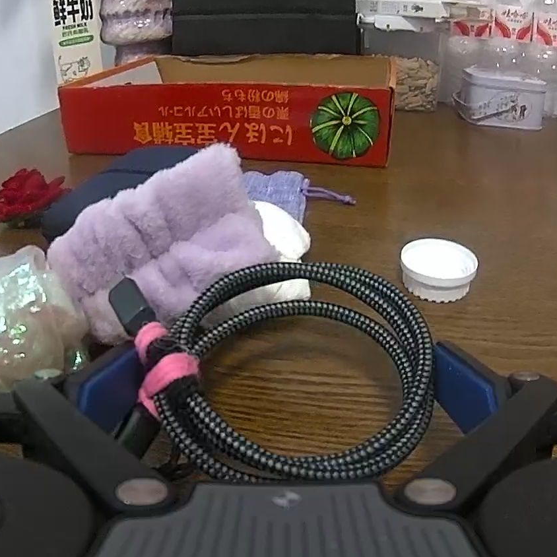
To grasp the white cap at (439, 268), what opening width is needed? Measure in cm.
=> 4.2 cm
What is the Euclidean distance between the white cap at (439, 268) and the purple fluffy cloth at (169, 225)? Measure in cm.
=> 14.4 cm
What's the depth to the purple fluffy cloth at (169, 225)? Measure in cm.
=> 18.4 cm
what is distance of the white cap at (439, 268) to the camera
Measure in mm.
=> 251 mm
